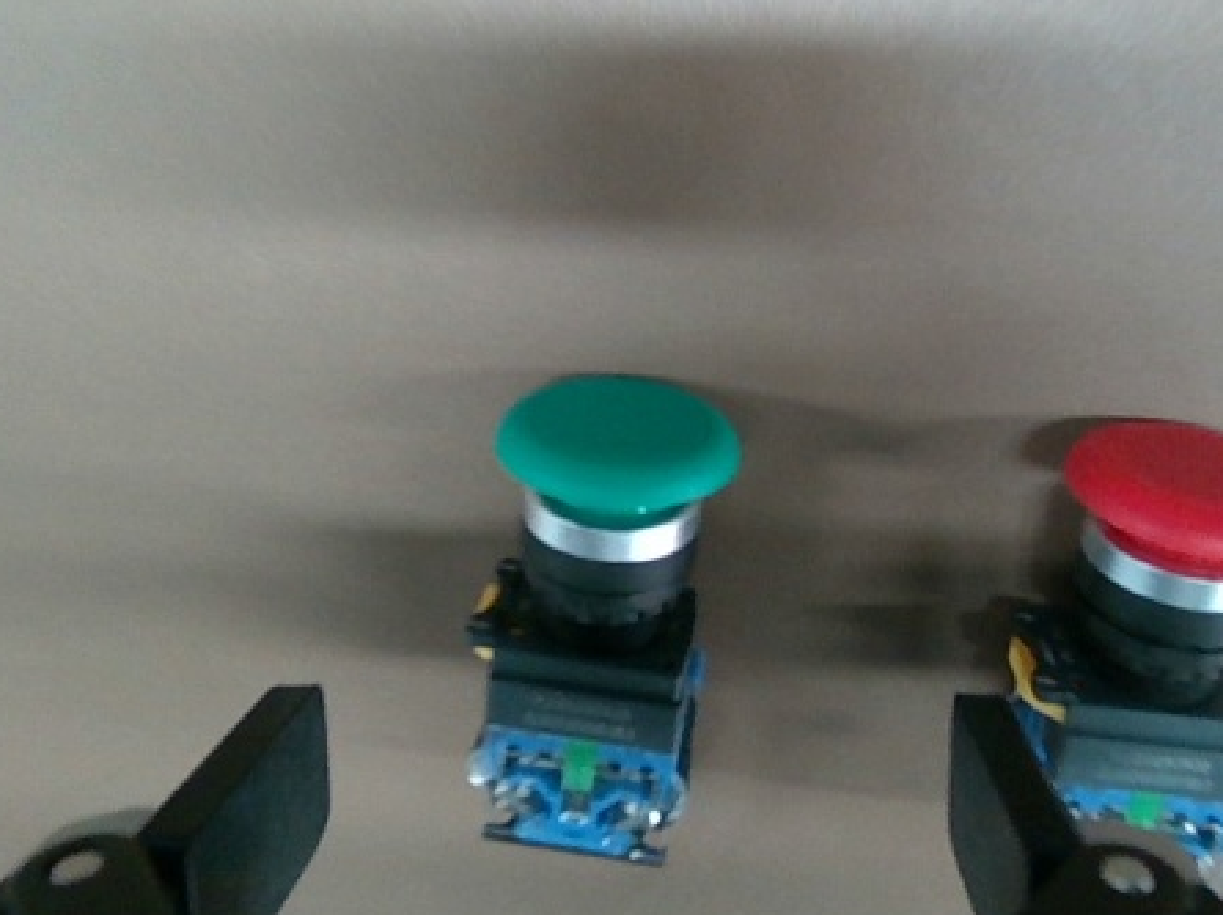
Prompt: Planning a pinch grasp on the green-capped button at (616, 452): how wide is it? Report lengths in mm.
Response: 39 mm

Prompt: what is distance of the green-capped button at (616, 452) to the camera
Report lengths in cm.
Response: 16.7 cm

